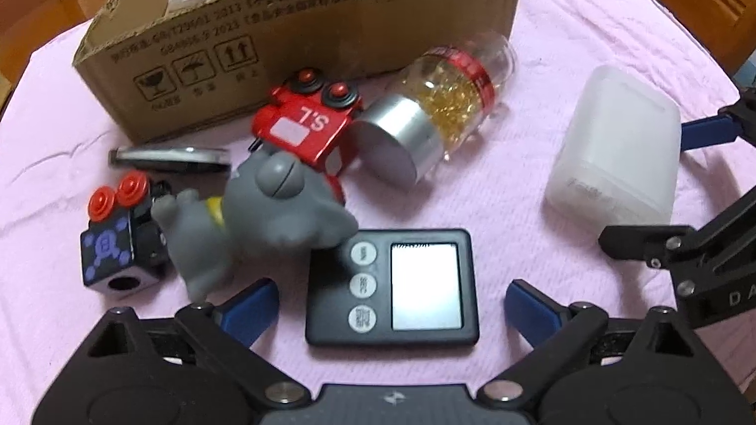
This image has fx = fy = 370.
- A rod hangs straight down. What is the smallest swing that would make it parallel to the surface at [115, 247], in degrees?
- About 88 deg
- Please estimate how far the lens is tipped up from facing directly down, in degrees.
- About 26 deg
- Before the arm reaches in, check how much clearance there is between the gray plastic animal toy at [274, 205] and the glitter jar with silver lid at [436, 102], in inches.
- About 1.1 inches
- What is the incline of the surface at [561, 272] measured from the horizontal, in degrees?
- About 0 deg
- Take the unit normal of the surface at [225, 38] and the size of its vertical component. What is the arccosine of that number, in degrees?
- About 89 deg
